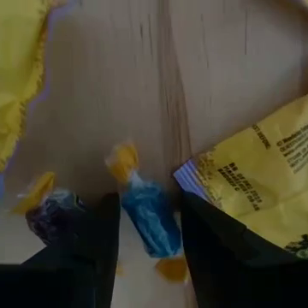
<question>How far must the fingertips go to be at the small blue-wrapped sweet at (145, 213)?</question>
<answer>0.007 m</answer>
